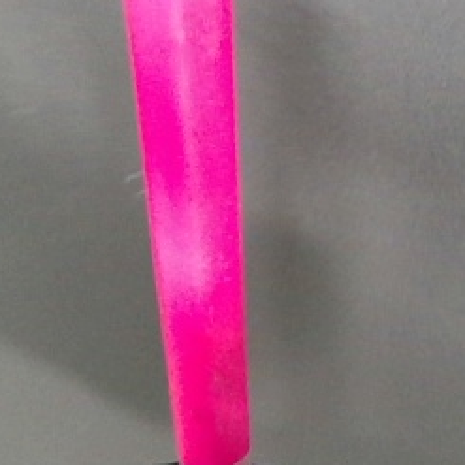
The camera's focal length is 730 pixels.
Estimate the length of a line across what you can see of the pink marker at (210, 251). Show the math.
Physical span ≈ 1.5 cm
Edge pixels: (153, 257), (241, 249)
Span in the image = √((241 − 153)² + (257 − 249)²) = 88 px
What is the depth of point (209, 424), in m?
0.136
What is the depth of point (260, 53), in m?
0.140
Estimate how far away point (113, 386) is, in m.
0.193
